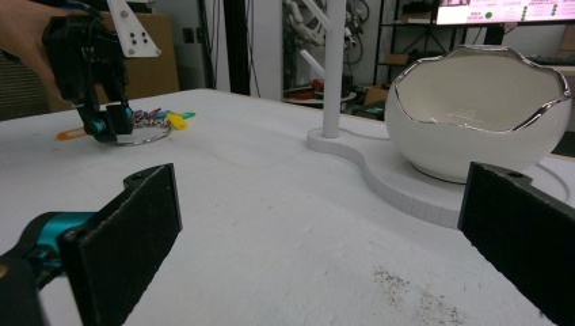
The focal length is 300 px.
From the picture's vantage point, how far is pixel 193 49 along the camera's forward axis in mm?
2294

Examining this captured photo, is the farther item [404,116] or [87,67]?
[87,67]

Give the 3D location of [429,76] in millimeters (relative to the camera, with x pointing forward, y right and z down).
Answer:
(288, 139, -84)

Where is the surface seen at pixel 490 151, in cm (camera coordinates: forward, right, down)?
(20.7, 14.3, -0.8)

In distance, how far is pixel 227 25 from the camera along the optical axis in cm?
149.0

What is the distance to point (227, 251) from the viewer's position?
19.0 centimetres

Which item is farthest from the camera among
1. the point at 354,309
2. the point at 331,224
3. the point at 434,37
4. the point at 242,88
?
the point at 434,37

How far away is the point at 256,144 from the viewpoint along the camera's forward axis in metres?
0.374

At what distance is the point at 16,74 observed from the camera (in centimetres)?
245.3

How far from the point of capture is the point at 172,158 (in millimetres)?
338

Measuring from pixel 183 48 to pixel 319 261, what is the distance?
2511 mm

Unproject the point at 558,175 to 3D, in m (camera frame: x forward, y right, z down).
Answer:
(0.265, 0.245, 0.012)

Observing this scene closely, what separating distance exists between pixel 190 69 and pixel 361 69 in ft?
6.294

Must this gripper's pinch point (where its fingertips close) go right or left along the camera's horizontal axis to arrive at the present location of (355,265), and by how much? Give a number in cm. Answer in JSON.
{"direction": "right", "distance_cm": 3.3}

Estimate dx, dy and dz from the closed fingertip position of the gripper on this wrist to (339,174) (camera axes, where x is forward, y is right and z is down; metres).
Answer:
(0.179, 0.043, 0.005)

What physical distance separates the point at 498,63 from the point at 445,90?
4.7 cm

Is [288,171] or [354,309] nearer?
[354,309]

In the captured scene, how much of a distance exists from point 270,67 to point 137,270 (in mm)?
2665

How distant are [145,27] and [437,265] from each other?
2.132 metres

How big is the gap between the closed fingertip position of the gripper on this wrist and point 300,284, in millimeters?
80

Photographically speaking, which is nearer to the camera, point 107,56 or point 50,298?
point 50,298

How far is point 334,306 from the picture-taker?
5.94 inches

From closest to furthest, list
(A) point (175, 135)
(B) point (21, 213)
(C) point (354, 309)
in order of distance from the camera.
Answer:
(C) point (354, 309)
(B) point (21, 213)
(A) point (175, 135)

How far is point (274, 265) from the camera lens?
7.03 inches

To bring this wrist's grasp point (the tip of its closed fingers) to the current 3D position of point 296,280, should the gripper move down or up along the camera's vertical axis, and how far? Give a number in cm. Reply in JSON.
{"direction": "down", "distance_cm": 6.0}

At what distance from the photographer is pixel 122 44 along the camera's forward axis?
29.5 centimetres

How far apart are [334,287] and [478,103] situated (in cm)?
22.6
